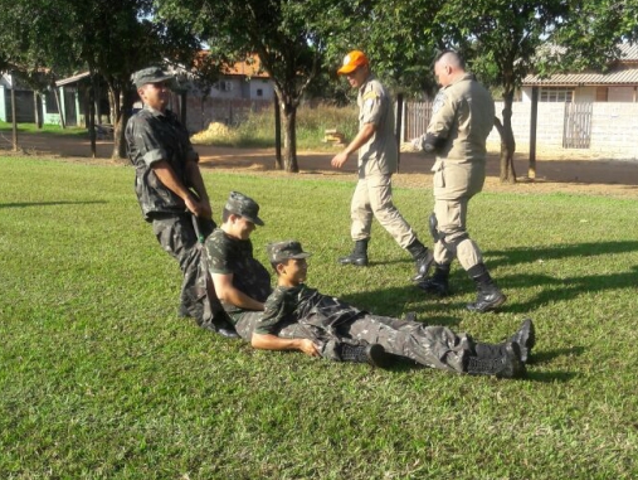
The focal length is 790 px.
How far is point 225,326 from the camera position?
5021 millimetres

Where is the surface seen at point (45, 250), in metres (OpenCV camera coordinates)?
(-2.74, 0.10, 7.97)

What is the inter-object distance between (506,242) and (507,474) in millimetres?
5769

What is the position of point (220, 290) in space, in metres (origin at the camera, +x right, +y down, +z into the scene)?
(-0.59, 0.31, 4.79)

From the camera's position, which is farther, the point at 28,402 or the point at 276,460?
the point at 28,402

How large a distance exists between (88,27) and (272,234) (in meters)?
13.2

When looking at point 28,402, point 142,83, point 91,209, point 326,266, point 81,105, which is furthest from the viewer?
point 81,105

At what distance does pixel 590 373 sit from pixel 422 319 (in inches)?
55.2

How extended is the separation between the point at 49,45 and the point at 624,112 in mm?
19468

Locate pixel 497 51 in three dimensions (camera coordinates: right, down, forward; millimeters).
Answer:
(3543, -3742, 15677)

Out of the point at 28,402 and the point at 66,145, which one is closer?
the point at 28,402

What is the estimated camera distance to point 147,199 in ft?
17.4

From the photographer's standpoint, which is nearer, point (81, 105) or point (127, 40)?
point (127, 40)

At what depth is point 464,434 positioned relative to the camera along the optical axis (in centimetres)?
354

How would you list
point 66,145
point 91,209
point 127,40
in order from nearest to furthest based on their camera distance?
point 91,209, point 127,40, point 66,145

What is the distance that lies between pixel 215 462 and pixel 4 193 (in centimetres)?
1086

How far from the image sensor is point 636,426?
11.9 feet

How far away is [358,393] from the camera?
13.2ft

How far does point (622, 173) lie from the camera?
70.2 feet

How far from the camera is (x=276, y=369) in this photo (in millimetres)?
4385

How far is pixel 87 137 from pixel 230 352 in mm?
34328

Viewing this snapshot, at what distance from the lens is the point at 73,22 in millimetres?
19246

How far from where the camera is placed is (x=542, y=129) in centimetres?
3053
